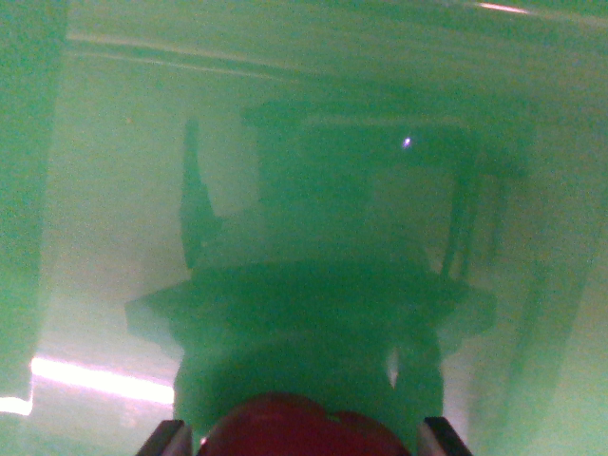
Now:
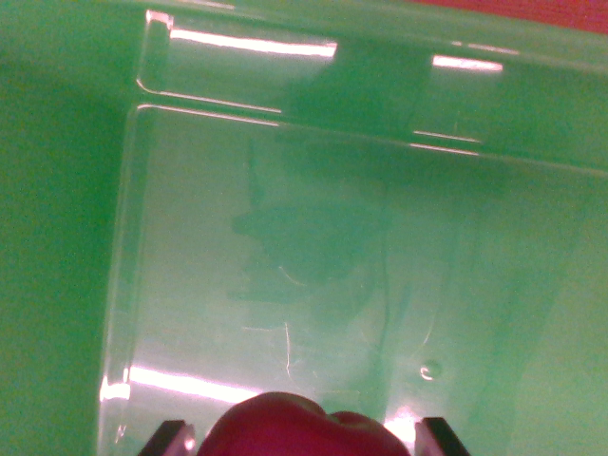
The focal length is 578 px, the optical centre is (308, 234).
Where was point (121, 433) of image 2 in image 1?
out of view
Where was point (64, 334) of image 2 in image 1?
out of view
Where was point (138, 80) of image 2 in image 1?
out of view
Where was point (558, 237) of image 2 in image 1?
out of view
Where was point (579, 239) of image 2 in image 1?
out of view
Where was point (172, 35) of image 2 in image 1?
out of view
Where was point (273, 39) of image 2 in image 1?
out of view
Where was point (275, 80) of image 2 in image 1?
out of view
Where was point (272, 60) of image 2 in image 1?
out of view
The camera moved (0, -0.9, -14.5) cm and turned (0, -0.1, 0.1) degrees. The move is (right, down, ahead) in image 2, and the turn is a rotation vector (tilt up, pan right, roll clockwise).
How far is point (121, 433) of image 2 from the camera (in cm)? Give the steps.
Same point in image 1: out of view, so can't triangulate
Depth by eye ≈ 30.7 cm
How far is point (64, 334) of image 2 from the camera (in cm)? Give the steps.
Same point in image 1: out of view, so can't triangulate
Depth by eye ≈ 27.0 cm
